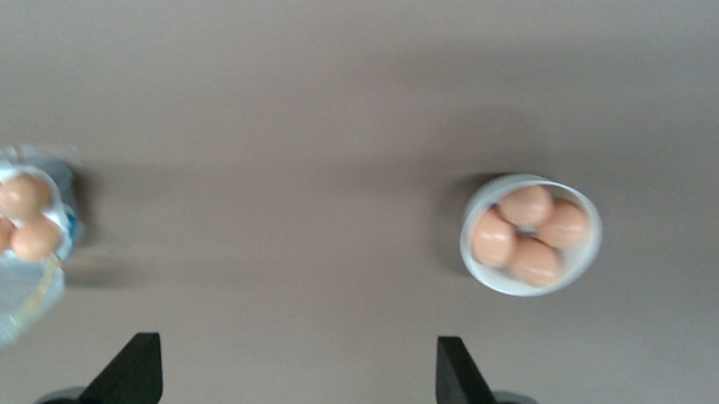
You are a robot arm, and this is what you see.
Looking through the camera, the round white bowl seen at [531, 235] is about 0.45 m away.
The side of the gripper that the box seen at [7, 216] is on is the left.
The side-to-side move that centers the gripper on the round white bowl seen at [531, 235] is 0.20 m to the right.
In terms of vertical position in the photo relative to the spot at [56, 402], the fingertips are further up.
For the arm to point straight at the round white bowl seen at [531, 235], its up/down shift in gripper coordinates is 0.03 m down.
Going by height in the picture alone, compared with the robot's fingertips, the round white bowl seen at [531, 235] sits higher.
